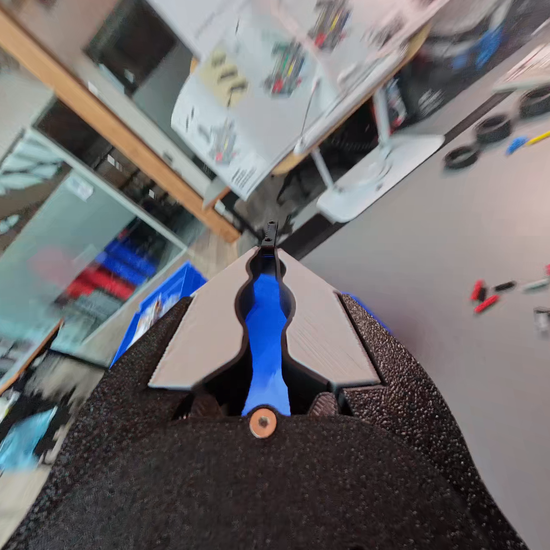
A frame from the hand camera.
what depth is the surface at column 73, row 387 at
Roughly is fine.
3.3 meters

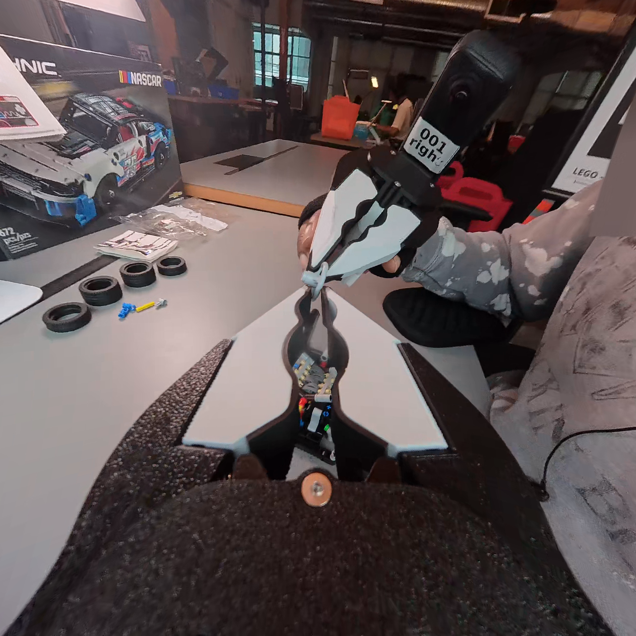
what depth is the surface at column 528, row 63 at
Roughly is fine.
4.4 meters

